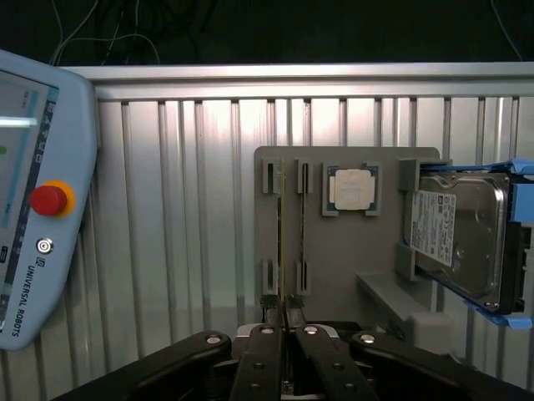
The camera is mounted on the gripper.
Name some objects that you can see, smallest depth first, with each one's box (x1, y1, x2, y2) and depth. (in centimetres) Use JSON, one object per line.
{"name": "silver hard drive", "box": [405, 171, 511, 311], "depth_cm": 26.9}
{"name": "blue tablet controller", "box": [0, 51, 97, 350], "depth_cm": 32.1}

